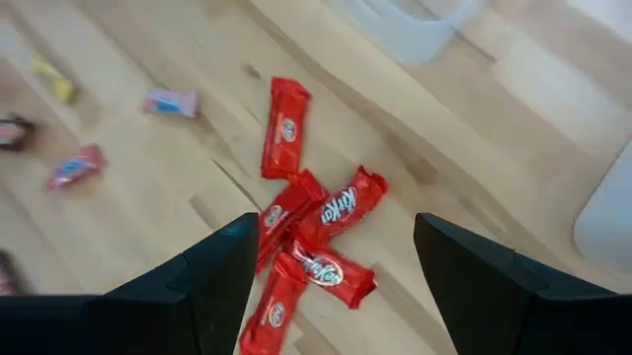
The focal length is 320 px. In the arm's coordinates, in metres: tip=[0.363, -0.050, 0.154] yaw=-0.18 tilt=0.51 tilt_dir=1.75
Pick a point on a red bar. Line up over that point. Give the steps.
Red bar: pixel (338, 206)
Spot straight below the gripper: (366, 222)
Error right in the picture ≈ -0.021 m
Error up in the picture ≈ 0.013 m
Picture right, in the arm's axes = (cos(yaw), sin(yaw)) = (cos(-0.18), sin(-0.18)) = (0.984, -0.179)
Picture up, in the arm's axes = (-sin(yaw), cos(yaw)) = (0.179, 0.984)
Move = error right × picture right + error up × picture up = -0.021 × (0.984, -0.179) + 0.013 × (0.179, 0.984) = (-0.018, 0.017) m
New position = tip + move = (0.363, -0.050) + (-0.018, 0.017) = (0.345, -0.033) m
Distance to move = √((-0.018)² + 0.017²) = 0.025 m
Lined up before moving (within 0.02 m)? 0.025 ≥ 0.02, so no
